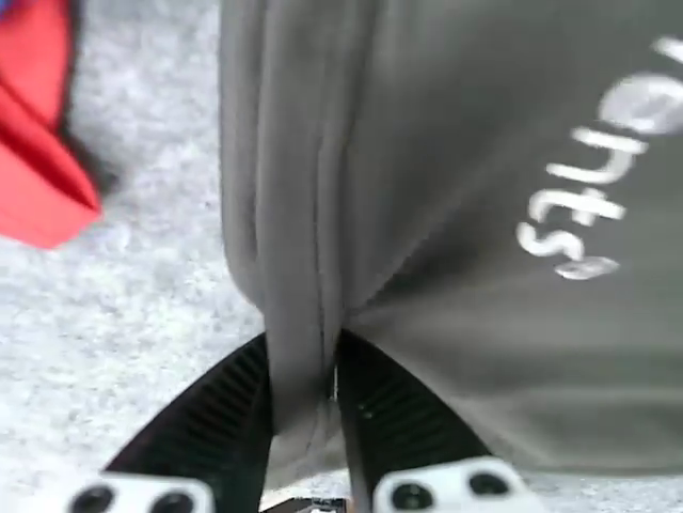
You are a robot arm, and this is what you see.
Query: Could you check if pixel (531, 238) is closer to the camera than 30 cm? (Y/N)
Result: Y
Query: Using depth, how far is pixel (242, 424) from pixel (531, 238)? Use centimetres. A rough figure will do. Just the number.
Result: 8
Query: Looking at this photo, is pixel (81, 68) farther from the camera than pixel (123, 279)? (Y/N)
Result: N
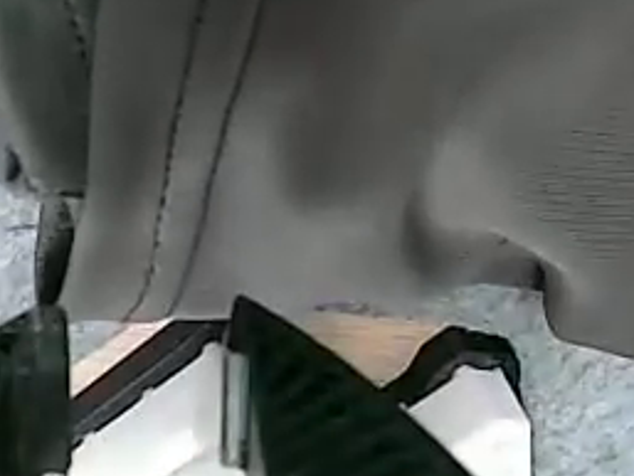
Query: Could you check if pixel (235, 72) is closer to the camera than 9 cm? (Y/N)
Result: N
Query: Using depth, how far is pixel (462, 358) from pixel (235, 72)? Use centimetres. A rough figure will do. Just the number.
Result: 10
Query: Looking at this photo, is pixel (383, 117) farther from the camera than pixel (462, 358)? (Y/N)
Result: N
